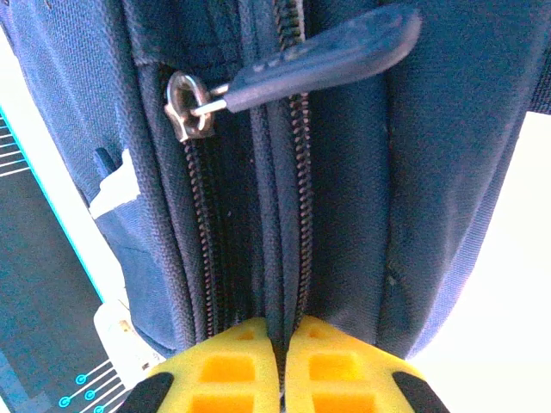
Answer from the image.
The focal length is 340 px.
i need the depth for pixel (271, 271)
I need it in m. 0.076 m
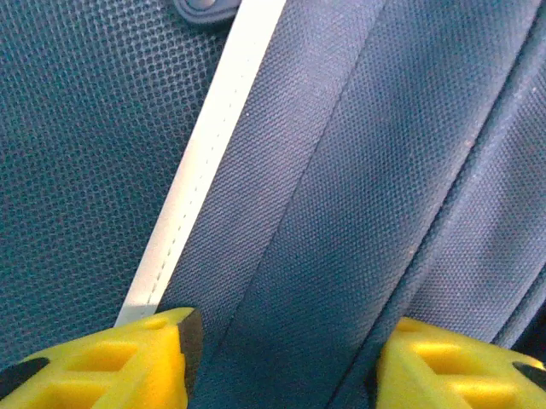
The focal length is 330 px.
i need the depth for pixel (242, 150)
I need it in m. 0.084 m
